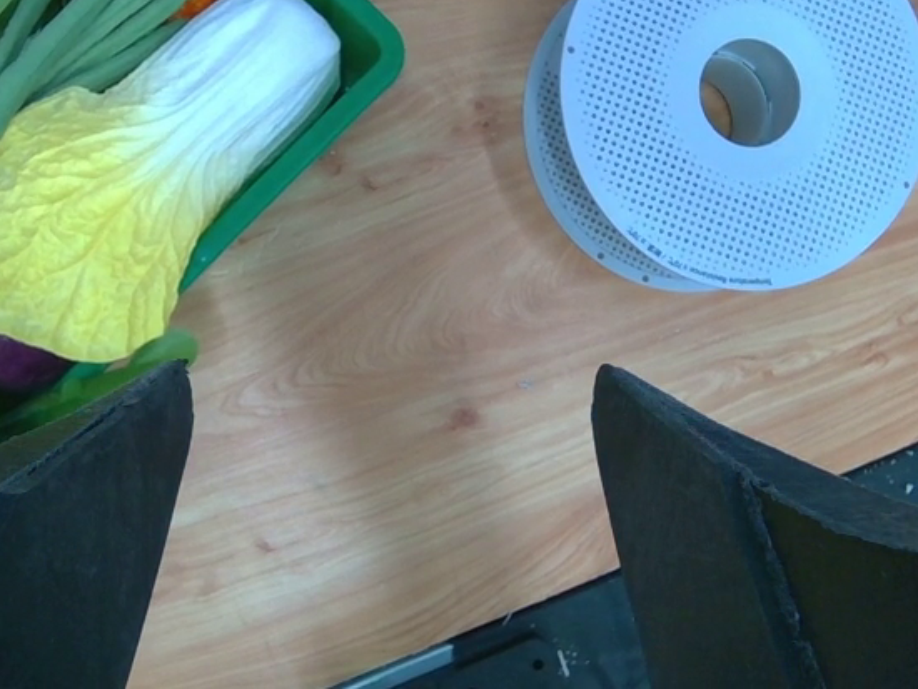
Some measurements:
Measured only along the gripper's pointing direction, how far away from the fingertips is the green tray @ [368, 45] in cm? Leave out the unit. 23.4
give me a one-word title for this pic workbench
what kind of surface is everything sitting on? it's a light brown wood-grain tabletop.
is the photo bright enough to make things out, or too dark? bright enough
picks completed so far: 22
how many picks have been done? 22 picks
